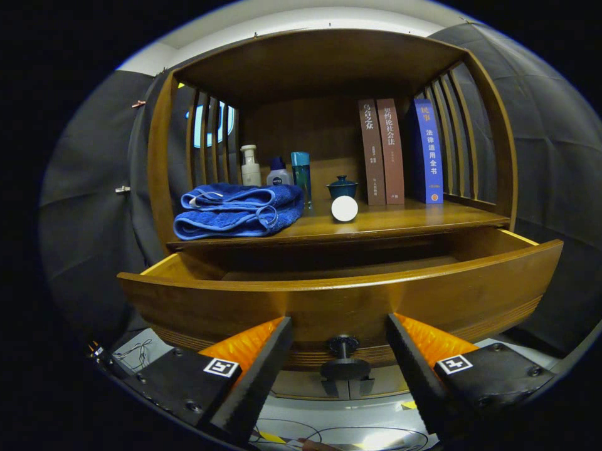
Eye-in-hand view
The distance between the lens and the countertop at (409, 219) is 25.3cm.
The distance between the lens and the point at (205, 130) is 38.1cm.
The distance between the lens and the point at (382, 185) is 39.1cm.
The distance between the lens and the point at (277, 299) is 13.0cm.
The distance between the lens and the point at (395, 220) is 25.9cm.
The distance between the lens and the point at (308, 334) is 13.4cm.
